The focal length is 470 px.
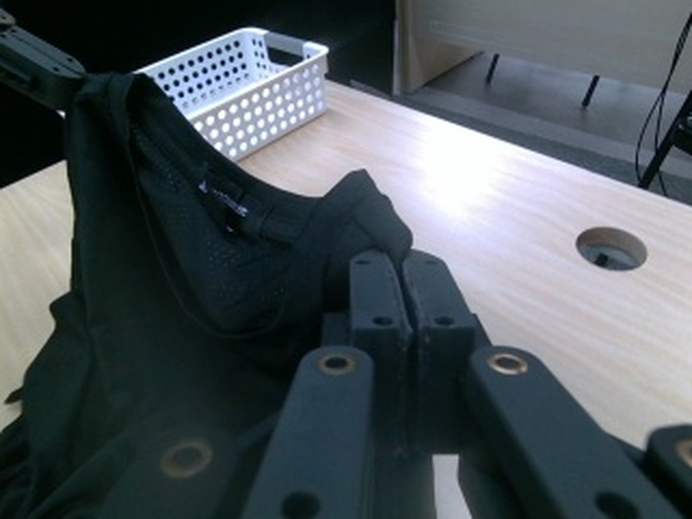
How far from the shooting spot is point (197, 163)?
0.205 m

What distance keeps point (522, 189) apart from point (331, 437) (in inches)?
15.96

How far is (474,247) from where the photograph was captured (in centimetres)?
37.4

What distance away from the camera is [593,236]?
0.373 metres

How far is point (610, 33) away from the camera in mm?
1361

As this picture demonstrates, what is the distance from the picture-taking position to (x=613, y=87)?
5.613ft

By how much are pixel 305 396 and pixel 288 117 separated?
0.499 metres

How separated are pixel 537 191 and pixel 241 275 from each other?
0.311 metres

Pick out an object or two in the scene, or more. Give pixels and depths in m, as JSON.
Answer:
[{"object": "collar", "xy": [228, 204], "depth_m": 0.202}]

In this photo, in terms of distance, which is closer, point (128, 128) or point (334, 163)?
point (128, 128)

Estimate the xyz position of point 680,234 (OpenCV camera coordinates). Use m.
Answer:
(0.256, -0.019, 0.354)

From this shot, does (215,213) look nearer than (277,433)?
No

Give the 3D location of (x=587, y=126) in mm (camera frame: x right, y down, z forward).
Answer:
(813, -448, 1567)

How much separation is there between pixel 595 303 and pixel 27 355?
42.0cm

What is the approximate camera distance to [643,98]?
1.639 meters

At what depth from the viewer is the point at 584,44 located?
1.429m

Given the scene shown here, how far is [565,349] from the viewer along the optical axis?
0.300m

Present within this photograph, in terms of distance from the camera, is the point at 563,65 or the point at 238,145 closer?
the point at 238,145
